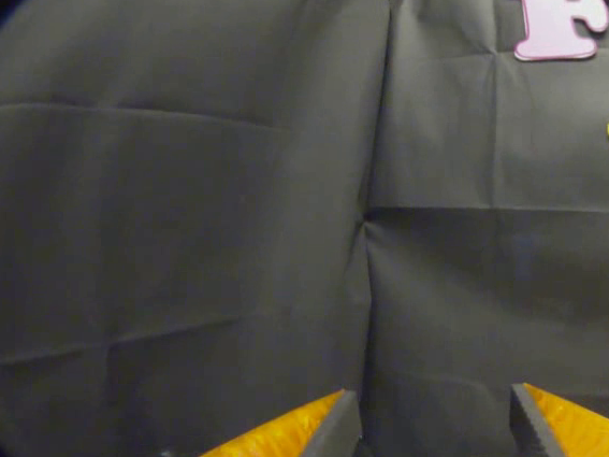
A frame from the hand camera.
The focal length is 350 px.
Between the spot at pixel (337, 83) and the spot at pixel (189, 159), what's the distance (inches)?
15.3 inches
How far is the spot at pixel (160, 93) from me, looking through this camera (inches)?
20.1 inches
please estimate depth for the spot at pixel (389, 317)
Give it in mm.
707 millimeters
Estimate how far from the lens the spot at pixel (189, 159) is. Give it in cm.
55.9 centimeters
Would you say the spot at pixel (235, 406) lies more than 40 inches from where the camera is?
No
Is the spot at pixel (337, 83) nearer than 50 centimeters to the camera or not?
No
